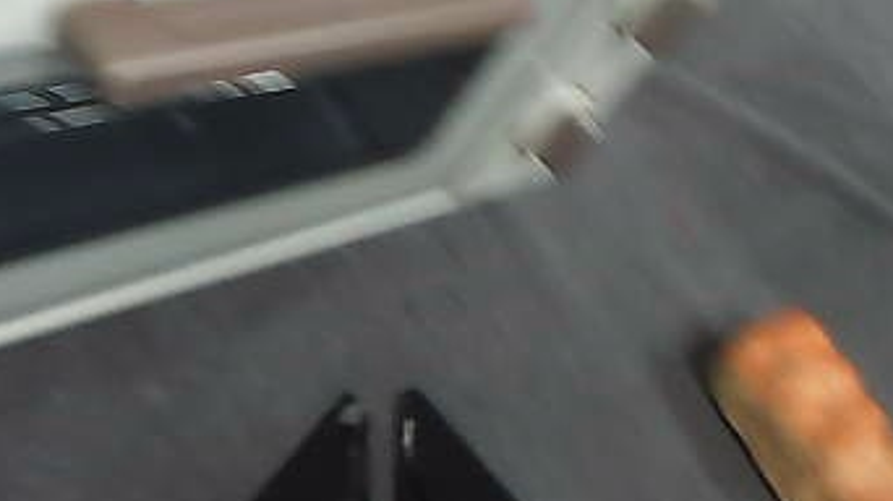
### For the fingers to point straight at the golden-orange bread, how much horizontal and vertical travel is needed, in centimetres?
18.9 centimeters to the right, 22.7 centimeters down.

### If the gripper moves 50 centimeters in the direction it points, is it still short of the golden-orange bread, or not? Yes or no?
No.

